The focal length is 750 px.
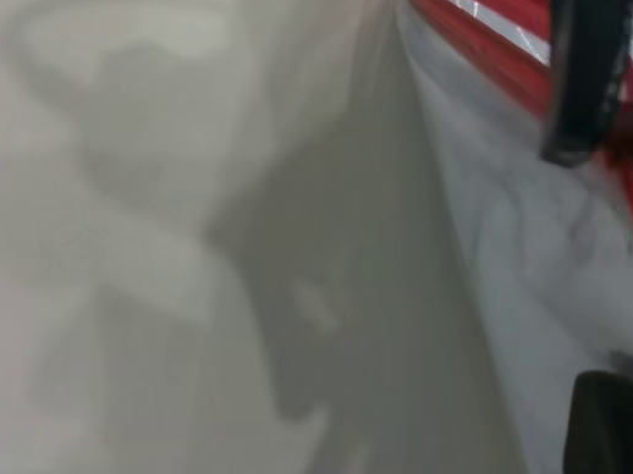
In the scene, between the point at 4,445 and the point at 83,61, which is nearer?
the point at 4,445

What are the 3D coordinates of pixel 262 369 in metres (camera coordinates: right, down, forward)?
(-0.014, 0.035, 0.196)

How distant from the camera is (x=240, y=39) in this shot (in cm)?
25.8

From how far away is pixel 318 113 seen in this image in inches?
9.87

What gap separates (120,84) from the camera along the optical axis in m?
0.230

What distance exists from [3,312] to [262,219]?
7.3 centimetres

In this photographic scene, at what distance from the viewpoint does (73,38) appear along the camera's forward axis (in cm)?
23.4

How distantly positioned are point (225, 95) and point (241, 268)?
2.49 inches

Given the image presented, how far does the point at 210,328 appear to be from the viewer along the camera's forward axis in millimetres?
198

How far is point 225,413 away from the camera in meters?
0.187

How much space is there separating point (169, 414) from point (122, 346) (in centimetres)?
2.1

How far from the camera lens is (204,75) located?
0.244 metres

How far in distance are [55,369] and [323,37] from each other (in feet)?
0.497

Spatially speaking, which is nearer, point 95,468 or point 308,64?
point 95,468

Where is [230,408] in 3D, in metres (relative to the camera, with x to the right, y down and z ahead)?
(-0.022, 0.043, 0.188)

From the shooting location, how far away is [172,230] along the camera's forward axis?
21.0 centimetres

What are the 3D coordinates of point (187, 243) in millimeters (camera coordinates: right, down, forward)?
(-36, 2, 209)

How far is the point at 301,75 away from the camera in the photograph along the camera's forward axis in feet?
0.847

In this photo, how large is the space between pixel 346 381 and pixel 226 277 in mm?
43

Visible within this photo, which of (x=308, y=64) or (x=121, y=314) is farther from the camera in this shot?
(x=308, y=64)

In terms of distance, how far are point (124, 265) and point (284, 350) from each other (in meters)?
0.048
